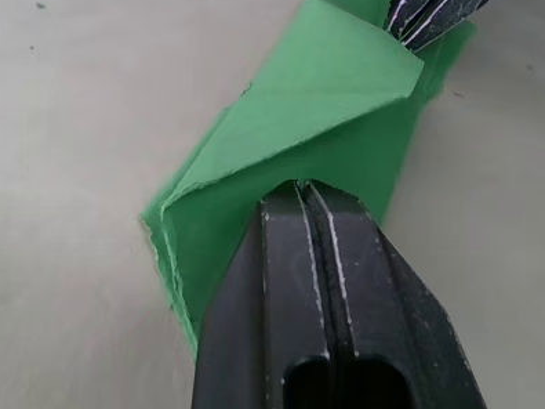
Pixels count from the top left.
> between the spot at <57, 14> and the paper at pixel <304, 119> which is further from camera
the spot at <57, 14>
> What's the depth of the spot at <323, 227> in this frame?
2.8in
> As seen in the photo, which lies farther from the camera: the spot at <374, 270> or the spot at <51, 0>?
the spot at <51, 0>
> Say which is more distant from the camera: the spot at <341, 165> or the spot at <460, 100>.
the spot at <460, 100>
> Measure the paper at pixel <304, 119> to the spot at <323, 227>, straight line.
1.7in
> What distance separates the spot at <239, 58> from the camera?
5.1in
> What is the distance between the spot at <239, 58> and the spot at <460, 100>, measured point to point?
2.2in
